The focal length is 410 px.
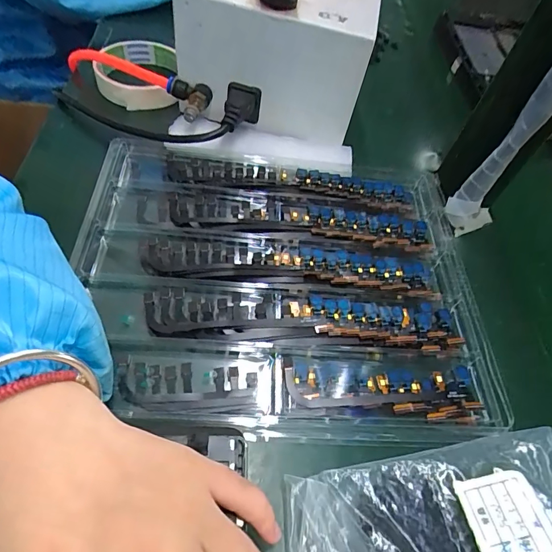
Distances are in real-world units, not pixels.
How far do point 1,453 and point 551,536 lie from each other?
237mm

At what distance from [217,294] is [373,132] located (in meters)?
0.226

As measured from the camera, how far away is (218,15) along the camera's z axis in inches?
11.09

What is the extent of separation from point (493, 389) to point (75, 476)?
22.0 centimetres

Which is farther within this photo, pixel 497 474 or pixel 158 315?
pixel 158 315

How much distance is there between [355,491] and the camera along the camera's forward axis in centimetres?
21.0

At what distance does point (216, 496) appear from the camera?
0.165 meters

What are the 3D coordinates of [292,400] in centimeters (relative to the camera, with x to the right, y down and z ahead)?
(0.9, 7.2, 23.2)

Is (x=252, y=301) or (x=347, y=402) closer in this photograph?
(x=347, y=402)

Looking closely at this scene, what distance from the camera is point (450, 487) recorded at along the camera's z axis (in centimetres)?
20.7

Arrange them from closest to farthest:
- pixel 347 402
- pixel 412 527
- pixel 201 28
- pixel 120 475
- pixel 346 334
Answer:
pixel 120 475, pixel 412 527, pixel 347 402, pixel 346 334, pixel 201 28

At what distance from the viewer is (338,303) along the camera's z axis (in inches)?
10.34

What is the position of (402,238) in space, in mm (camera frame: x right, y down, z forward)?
(94, -28, 302)

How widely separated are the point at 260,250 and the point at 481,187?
165 millimetres

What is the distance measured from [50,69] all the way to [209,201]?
0.428 m

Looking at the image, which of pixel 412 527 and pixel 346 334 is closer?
pixel 412 527

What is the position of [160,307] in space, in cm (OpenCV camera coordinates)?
(-7.2, 2.0, 25.3)

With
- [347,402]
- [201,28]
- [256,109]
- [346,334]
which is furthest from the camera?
[256,109]

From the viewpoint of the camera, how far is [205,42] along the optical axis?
31.0 cm

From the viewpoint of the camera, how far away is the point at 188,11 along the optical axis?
0.980 feet

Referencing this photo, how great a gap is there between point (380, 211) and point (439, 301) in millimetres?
84

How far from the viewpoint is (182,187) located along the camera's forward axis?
0.310m

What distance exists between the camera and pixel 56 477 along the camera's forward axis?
142 mm
